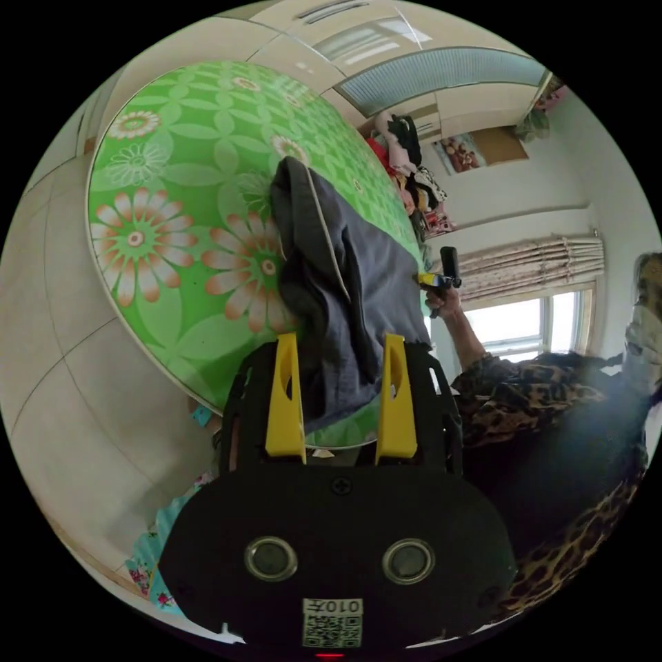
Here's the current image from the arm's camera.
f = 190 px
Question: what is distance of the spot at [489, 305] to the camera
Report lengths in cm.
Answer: Relative to the camera, the spot at [489, 305] sits at a depth of 167 cm.

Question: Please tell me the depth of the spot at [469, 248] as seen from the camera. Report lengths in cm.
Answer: The spot at [469, 248] has a depth from the camera of 158 cm.

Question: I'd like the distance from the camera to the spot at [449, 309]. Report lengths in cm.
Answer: The distance from the camera to the spot at [449, 309] is 47 cm.

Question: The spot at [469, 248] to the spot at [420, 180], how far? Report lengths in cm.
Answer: Straight-line distance, the spot at [469, 248] to the spot at [420, 180]: 86 cm.

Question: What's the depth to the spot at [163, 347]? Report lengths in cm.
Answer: The distance from the camera to the spot at [163, 347] comes out to 10 cm.

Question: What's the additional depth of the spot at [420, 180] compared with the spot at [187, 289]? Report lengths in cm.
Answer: The spot at [420, 180] is more remote from the camera than the spot at [187, 289] by 111 cm.

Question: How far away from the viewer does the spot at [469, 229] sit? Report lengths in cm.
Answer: The distance between the lens and the spot at [469, 229] is 150 cm.

